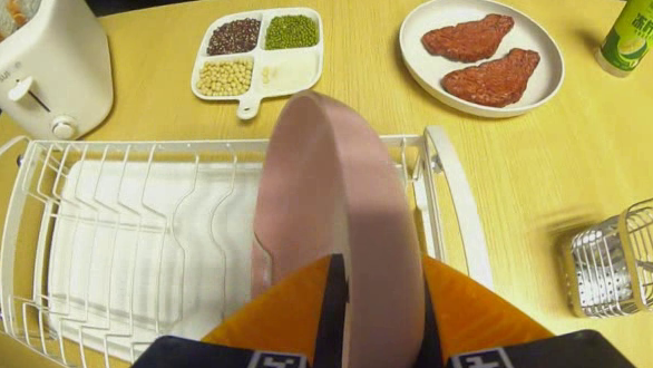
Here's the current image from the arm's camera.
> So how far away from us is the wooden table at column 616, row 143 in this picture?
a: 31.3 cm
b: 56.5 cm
a
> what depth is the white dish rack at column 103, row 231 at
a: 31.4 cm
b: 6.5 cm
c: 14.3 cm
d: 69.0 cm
a
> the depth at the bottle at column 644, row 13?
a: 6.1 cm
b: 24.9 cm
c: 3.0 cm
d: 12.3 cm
b
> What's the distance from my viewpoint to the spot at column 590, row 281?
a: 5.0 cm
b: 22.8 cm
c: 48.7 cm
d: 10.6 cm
b
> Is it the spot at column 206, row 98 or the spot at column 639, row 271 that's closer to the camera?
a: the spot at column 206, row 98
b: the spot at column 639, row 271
b
